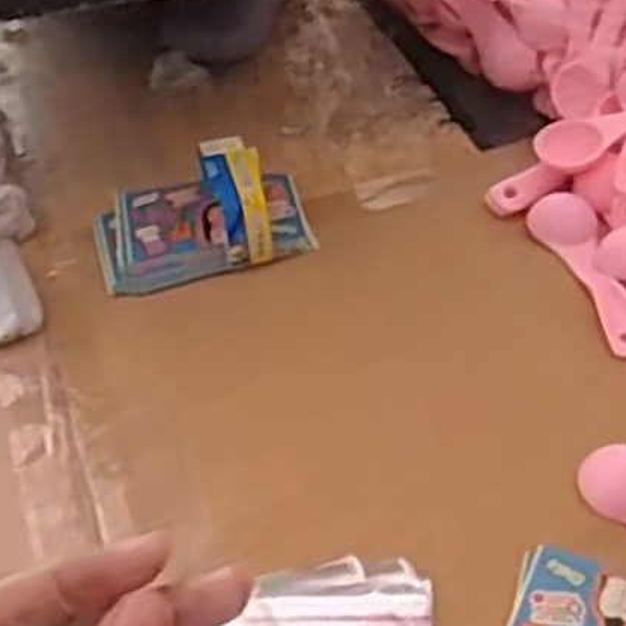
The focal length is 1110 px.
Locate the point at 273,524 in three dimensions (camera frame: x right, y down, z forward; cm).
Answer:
(-1.6, 8.7, 45.8)

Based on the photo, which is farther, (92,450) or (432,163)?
(432,163)

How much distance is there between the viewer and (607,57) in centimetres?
63.3

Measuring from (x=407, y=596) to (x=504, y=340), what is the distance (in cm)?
15.6

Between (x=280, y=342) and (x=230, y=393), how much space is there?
0.036 m

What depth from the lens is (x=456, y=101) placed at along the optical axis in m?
0.676

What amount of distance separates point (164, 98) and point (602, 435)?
1.152ft

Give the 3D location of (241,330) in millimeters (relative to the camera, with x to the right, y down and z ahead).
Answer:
(-33, 8, 529)

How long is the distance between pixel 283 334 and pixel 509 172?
0.174 meters

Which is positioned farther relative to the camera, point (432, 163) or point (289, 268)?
point (432, 163)

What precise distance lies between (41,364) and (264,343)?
10.3 centimetres

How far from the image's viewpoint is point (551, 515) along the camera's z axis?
451 mm

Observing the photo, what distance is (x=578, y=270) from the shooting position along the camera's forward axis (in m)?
0.547

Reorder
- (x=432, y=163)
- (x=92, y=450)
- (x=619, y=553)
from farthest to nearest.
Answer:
(x=432, y=163)
(x=92, y=450)
(x=619, y=553)

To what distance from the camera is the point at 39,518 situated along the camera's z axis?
458mm

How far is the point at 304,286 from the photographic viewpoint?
54.8 centimetres

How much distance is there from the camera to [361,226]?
1.929 feet

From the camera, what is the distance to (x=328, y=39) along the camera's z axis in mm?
730

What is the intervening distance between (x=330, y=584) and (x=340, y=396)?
0.102 meters

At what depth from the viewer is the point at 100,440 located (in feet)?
1.609

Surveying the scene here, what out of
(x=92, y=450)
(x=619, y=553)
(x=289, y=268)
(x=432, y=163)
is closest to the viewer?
(x=619, y=553)

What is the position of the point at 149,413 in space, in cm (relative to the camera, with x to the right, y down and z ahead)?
(-7.2, 4.5, 50.1)
